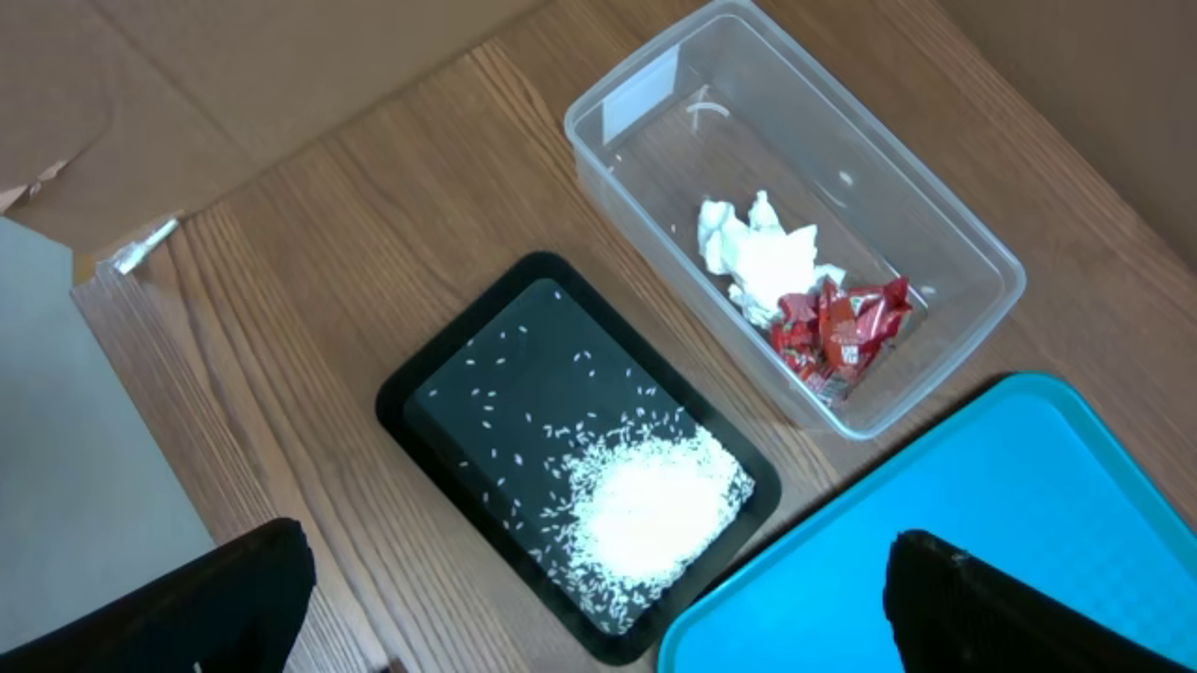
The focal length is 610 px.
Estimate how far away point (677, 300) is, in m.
0.515
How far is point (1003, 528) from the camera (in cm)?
48.1
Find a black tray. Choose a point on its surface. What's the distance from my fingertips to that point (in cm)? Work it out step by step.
Where the fingertips would meet: pixel (594, 553), depth ≈ 9.5 cm
Black tray: pixel (580, 367), depth ≈ 49.8 cm
Forward = object depth − fingertip depth = 49.8 − 9.5 = 40.3 cm
Right of the fingertips ≈ -1.6 cm
Down from the fingertips ≈ -1.0 cm
Distance = √(forward² + right² + down²) = √(40.3² + (-1.6)² + (-1.0)²) = 40.3 cm
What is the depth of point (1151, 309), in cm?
53.0
